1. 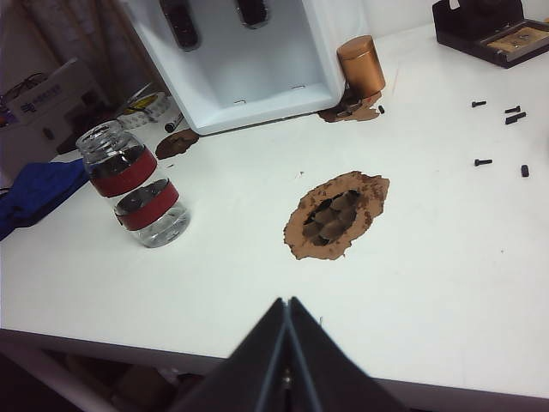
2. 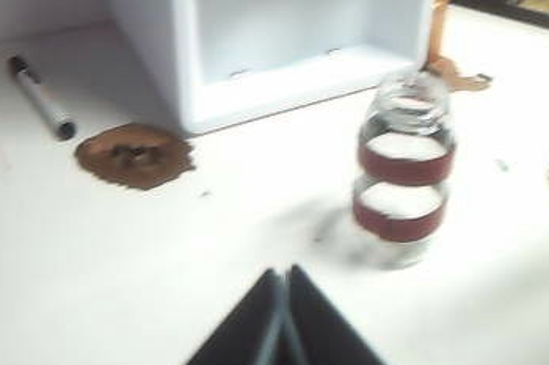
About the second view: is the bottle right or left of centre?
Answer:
right
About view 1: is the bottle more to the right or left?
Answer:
left
